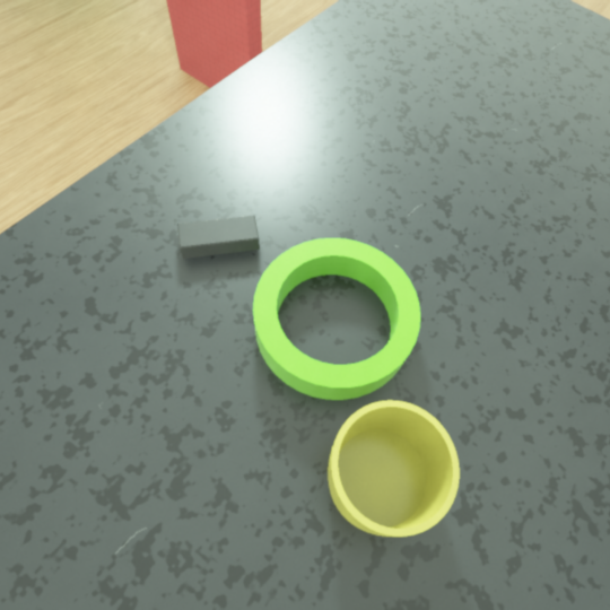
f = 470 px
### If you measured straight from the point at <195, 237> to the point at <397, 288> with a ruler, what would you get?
Roughly 13.7cm.

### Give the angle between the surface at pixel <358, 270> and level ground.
Roughly 90°.

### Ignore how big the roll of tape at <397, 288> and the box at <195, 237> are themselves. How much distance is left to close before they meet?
Roughly 2.4cm.

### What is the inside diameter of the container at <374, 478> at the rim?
Roughly 5.7cm.

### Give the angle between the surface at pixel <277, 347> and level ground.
Roughly 0°.

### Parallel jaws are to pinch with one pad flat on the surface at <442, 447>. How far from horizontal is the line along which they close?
Roughly 2°.

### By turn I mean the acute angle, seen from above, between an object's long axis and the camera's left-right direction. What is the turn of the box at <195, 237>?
Roughly 11°.

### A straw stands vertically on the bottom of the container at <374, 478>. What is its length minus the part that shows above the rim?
Roughly 4.1cm.

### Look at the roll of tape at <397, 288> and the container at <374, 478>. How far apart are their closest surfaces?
Roughly 1.7cm.

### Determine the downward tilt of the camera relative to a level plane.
Roughly 62°.

